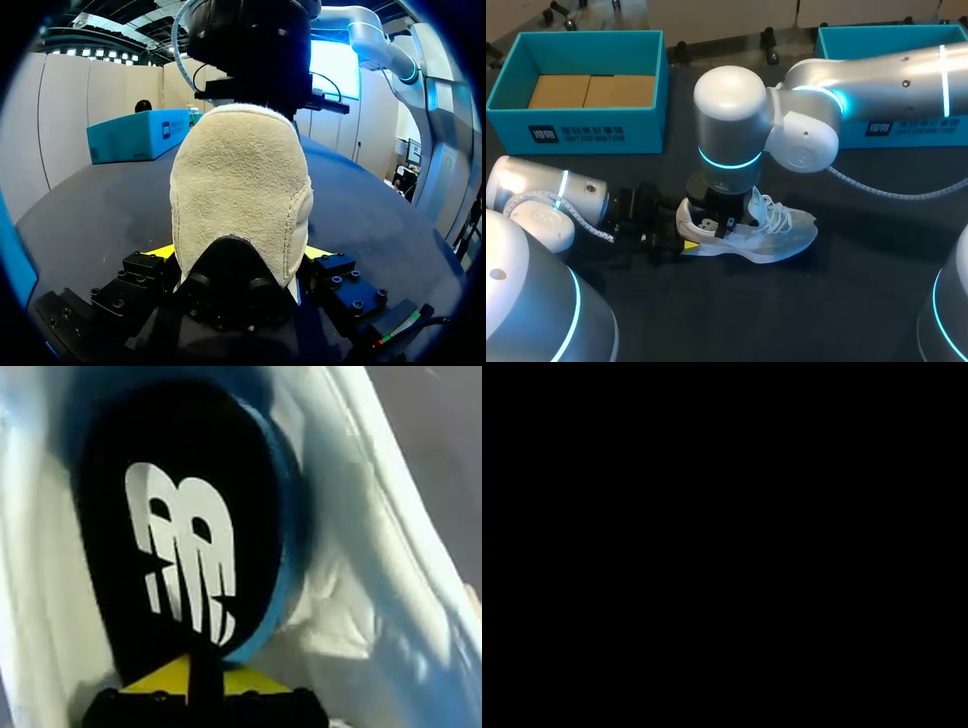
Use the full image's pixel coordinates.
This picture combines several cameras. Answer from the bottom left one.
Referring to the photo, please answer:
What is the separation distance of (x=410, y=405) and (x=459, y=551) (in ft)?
0.25

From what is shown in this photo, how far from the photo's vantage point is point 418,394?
0.15m

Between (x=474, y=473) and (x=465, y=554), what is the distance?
43 mm

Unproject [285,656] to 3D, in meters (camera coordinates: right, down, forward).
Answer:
(0.019, 0.047, 0.147)

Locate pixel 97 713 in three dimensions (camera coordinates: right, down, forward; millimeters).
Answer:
(-33, 40, 73)

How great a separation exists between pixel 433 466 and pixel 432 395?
0.04 m

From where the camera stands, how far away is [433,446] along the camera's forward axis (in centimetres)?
15.3

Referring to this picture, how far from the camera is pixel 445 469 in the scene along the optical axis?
15.5 cm

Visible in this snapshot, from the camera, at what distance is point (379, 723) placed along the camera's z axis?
15.7 centimetres

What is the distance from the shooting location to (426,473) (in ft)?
0.50

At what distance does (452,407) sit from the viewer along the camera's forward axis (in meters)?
0.15

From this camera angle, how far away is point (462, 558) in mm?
159

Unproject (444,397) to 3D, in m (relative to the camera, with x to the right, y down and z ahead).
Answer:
(0.108, -0.075, 0.153)

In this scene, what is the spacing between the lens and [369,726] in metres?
0.16

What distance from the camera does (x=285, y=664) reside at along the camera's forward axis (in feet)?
0.48
